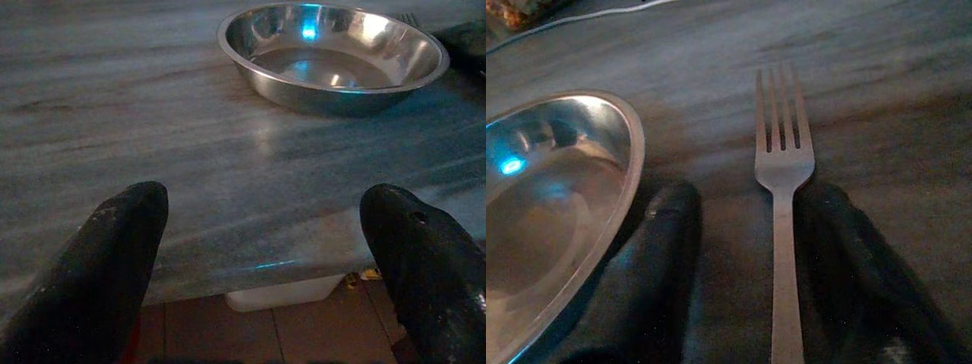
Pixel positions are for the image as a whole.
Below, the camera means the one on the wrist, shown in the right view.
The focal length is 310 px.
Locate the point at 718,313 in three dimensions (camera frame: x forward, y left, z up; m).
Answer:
(0.087, 0.003, -0.038)

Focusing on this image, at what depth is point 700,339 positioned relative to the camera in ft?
0.273

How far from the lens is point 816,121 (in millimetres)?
130

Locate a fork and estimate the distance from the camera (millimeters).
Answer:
(781, 197), 109 millimeters

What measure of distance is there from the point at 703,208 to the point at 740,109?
57 millimetres

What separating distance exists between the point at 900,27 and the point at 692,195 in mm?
143

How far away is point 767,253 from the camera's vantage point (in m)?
0.094

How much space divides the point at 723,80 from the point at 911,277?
5.33 inches

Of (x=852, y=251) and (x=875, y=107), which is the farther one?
(x=875, y=107)

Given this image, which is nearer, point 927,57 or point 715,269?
point 715,269

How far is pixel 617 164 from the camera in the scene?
0.149 meters

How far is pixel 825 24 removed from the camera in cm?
18.1

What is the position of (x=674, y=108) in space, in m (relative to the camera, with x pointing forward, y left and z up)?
(0.163, 0.030, 0.037)

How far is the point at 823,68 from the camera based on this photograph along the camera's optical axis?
152 millimetres

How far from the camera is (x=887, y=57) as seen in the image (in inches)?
5.72

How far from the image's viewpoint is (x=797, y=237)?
0.101m

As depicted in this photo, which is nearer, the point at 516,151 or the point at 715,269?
the point at 715,269

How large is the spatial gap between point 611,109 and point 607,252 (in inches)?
3.38
